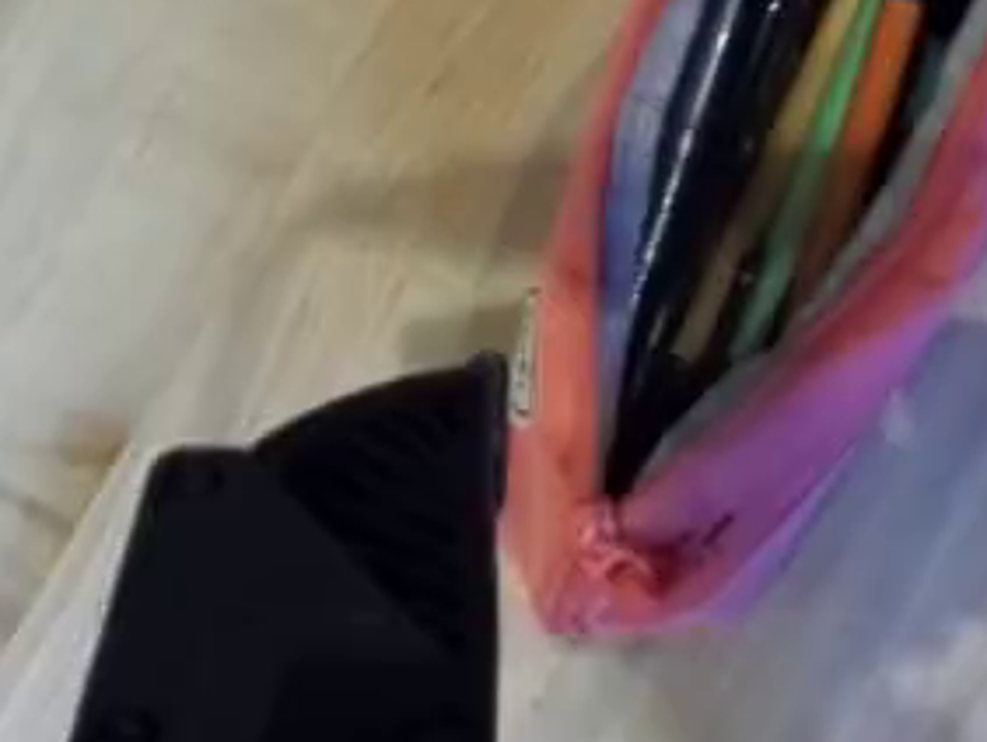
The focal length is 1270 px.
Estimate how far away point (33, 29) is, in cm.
36.9
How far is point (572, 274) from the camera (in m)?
0.275
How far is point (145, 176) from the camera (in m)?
0.366
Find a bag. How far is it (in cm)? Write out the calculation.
Pixel: (649, 554)
Opposite edges: (590, 123), (965, 279)
Size in pixels = √((965 − 590)² + (279 − 123)²) = 406 px
True size ≈ 8.8 cm
Distance from the camera = focal length × true size ÷ size in pixels = 1270 × 8.8 ÷ 406 = 27.5 cm
